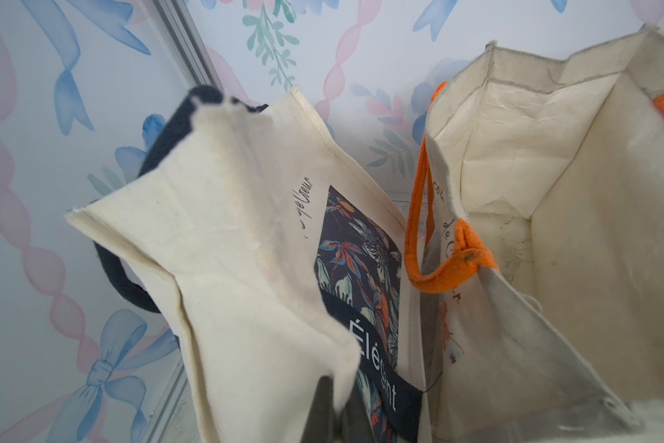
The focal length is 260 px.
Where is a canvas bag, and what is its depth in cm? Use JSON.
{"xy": [216, 226], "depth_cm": 8.9}
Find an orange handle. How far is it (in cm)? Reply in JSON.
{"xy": [471, 254], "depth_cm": 14.5}
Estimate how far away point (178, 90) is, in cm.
39.2
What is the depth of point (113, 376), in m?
0.334
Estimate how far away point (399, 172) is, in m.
0.491
